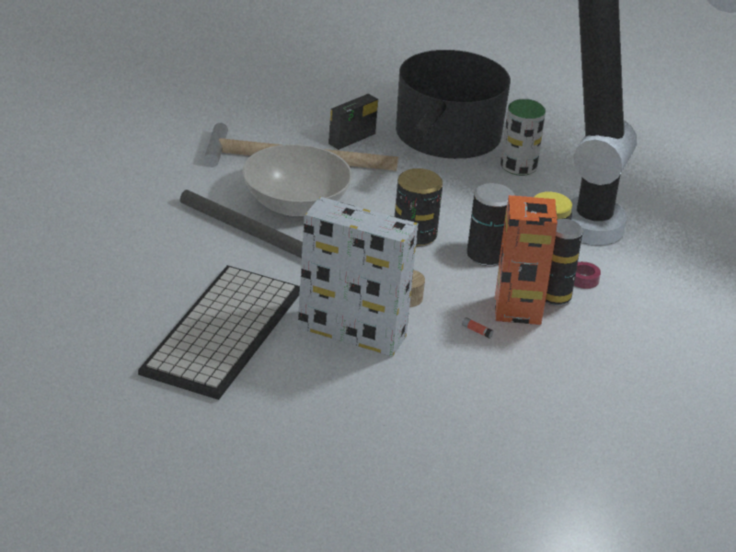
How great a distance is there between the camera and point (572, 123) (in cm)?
327.6

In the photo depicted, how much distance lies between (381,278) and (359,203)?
1.429 feet

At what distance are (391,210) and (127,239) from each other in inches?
17.74

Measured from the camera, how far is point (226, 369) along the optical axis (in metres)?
2.567

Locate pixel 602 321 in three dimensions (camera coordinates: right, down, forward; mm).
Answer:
(366, 71, 2762)

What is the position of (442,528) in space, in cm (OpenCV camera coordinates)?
(10.0, 33.5, 234.6)

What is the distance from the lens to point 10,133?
10.176 feet

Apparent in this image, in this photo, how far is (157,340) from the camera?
2639mm

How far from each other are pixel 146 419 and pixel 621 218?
0.917 m

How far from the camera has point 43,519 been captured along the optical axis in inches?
90.78

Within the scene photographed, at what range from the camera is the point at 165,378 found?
8.362 ft

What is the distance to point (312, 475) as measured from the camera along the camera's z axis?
7.923ft

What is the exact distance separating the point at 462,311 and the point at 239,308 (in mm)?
348

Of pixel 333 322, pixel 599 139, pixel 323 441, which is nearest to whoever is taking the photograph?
pixel 323 441

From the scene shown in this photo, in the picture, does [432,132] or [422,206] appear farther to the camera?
[432,132]

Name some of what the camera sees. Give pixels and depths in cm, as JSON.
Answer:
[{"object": "battery", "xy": [477, 327], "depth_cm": 270.4}]

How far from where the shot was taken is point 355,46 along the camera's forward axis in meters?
3.469
